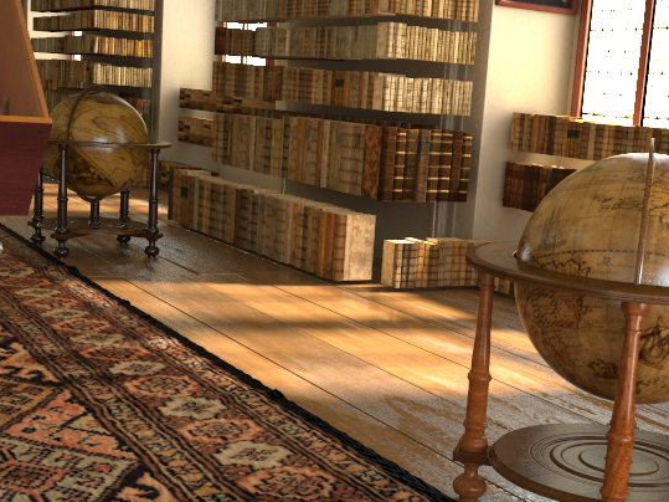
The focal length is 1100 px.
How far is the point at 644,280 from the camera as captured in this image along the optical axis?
139 inches

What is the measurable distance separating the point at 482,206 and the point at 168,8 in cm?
809

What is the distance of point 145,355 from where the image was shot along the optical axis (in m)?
6.10

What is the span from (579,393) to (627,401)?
2.55m

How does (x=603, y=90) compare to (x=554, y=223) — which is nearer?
(x=554, y=223)

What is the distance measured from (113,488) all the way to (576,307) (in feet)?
5.95

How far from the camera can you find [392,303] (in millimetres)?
8245

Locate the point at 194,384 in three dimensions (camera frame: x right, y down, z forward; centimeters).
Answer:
(-71, 67, 557)

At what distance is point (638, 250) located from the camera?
137 inches

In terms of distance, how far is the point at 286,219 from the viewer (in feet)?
31.5

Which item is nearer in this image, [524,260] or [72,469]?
[524,260]

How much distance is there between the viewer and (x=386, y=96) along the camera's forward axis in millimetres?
8780

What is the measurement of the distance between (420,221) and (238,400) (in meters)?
4.89

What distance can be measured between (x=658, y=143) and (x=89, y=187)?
473 cm

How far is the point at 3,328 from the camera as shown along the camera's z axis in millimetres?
6548

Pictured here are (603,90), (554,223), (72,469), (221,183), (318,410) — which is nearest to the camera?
(554,223)

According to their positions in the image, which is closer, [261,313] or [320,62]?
[261,313]

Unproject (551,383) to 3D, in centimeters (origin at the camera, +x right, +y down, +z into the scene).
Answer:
(123, 75, 613)

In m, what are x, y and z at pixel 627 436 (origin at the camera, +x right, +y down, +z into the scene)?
(0.94, 0.59, 3.46)

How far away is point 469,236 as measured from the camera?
944cm

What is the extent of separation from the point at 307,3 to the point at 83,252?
2.97m

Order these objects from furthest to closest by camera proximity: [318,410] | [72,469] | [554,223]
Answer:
[318,410] → [72,469] → [554,223]

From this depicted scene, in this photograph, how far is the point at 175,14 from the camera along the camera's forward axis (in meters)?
16.0
